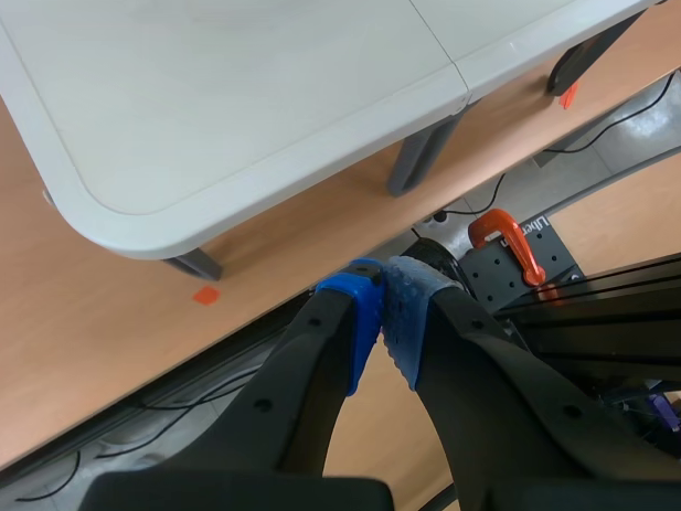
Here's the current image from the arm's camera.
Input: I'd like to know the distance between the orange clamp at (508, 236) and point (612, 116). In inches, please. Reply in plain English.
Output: Going straight from the orange clamp at (508, 236) to point (612, 116) covers 50.4 inches.
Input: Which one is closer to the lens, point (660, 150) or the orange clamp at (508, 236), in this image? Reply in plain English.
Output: Between point (660, 150) and the orange clamp at (508, 236), the one closer to the camera is the orange clamp at (508, 236).
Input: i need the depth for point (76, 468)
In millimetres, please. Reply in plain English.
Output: Point (76, 468) has a depth from the camera of 1134 millimetres.
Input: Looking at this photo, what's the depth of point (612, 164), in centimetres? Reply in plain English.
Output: Point (612, 164) has a depth from the camera of 142.3 centimetres.
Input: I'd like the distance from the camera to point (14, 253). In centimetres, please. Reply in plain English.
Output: Along the camera's viewing axis, point (14, 253) is 48.9 centimetres out.
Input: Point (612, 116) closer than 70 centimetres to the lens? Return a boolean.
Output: false
